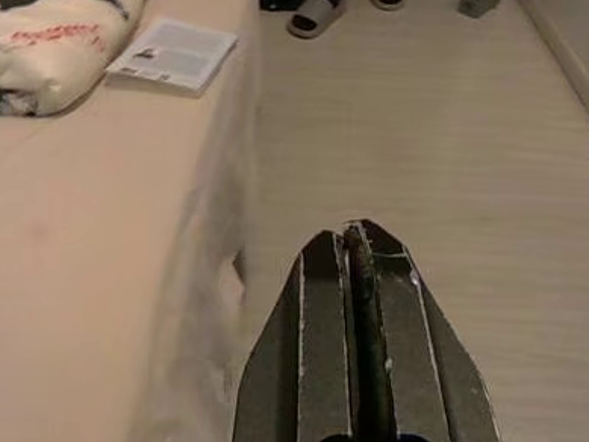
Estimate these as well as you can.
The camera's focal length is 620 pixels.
**Question:** Is the distance from the camera to the point at column 215, row 373 smaller than the distance from the camera to the point at column 197, row 114? Return a boolean.
**Answer:** True

**Question:** I'd like the distance from the camera to the point at column 459, row 403.
**Answer:** 7.4 centimetres.

**Question:** How far away from the viewer does the point at column 149, row 52 sit?
**Answer:** 93.4 centimetres.

**Question:** Depth-wise, the point at column 249, row 424 or the point at column 152, row 17: which comes first?
**Answer:** The point at column 249, row 424.

**Question:** Need depth of the point at column 330, row 427 from the camera.
**Answer:** 7.0 centimetres.

